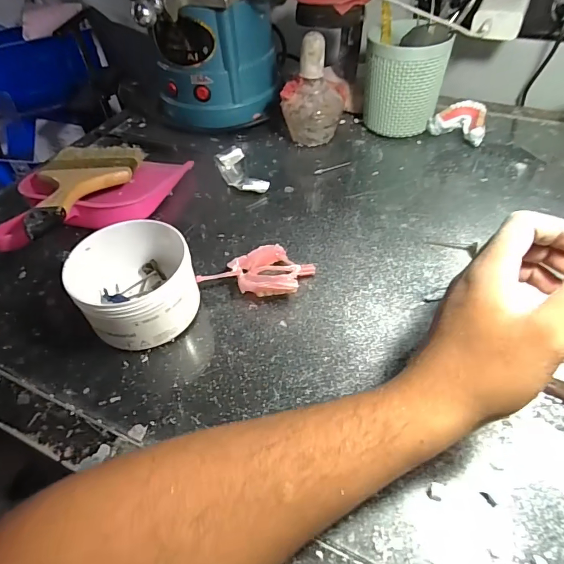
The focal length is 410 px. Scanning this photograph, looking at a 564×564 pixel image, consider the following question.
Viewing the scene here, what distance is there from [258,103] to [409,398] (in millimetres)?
472

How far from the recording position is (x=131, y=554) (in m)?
0.181

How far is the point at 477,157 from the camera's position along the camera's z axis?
498mm

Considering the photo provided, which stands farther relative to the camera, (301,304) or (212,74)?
(212,74)

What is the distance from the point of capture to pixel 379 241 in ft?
1.321

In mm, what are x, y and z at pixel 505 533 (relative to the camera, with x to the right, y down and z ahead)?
(126, 142, 233)

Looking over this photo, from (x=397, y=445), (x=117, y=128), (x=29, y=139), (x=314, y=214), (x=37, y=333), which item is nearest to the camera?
(x=397, y=445)

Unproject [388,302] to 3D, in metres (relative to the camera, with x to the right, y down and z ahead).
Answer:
(0.091, 0.017, 0.351)

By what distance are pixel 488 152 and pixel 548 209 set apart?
11.6 centimetres

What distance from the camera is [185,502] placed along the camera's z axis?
0.637 ft

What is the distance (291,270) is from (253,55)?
1.064 ft

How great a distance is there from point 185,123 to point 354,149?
0.800 feet

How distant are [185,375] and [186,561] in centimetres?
14.2

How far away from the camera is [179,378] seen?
312mm

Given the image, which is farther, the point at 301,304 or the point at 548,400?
the point at 301,304

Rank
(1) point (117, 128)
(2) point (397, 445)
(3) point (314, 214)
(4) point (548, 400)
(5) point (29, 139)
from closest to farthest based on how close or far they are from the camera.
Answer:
(2) point (397, 445) → (4) point (548, 400) → (3) point (314, 214) → (1) point (117, 128) → (5) point (29, 139)

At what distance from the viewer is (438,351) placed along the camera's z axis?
225mm

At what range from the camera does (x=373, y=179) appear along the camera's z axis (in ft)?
1.568

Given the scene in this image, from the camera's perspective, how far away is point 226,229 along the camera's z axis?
16.87 inches

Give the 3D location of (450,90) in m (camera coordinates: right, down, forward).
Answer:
(0.251, -0.286, 0.614)

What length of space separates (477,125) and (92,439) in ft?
1.722

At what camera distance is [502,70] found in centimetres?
57.3
